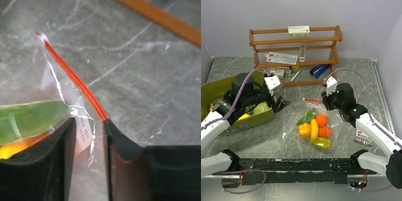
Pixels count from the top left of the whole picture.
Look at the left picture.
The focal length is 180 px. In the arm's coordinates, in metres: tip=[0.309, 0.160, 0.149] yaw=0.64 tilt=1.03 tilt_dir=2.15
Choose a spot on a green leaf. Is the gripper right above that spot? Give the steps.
Green leaf: pixel (7, 121)
Where the gripper would land: (85, 125)
Offset right in the image ≈ -0.089 m
Offset up in the image ≈ 0.003 m
Image right, in the arm's axes = (cos(yaw), sin(yaw)) = (cos(0.64), sin(0.64)) = (0.802, 0.597)
Image up, in the arm's axes = (-sin(yaw), cos(yaw)) = (-0.597, 0.802)
Move = offset right × image right + offset up × image up = -0.089 × (0.802, 0.597) + 0.003 × (-0.597, 0.802) = (-0.073, -0.051) m
New position = tip + move = (0.309, 0.160) + (-0.073, -0.051) = (0.236, 0.109) m
Length of the move = √((-0.073)² + (-0.051)²) = 0.089 m
Lined up (within 0.02 m)? 0.089 ≥ 0.02, so no
